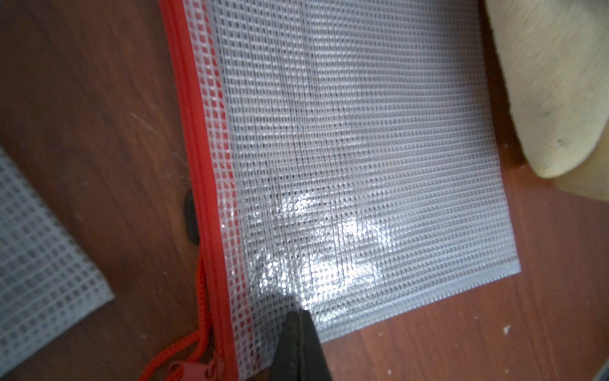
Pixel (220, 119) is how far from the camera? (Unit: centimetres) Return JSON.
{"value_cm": 8.0}
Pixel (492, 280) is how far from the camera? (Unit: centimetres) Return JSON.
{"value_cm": 13.5}
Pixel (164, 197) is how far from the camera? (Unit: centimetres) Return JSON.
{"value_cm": 8.2}
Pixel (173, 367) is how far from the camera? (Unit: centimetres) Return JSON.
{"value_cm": 8.3}
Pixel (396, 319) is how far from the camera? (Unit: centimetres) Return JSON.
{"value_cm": 11.4}
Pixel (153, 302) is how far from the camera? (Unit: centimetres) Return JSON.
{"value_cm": 8.1}
